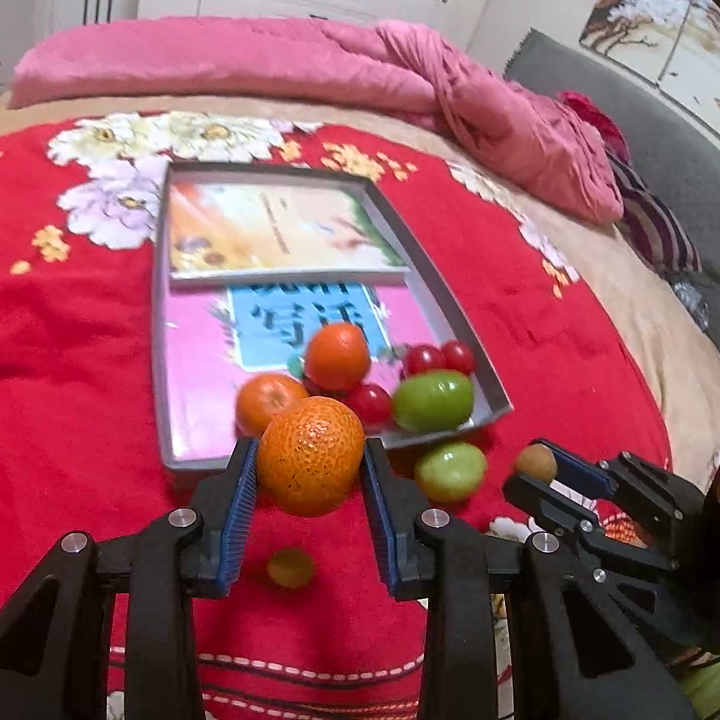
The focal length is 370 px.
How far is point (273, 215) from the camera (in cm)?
32.7
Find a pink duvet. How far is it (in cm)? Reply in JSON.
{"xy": [398, 68], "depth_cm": 63.6}
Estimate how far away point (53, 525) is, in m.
0.140
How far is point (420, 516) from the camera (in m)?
0.079
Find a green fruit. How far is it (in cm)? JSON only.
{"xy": [434, 400], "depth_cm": 20.7}
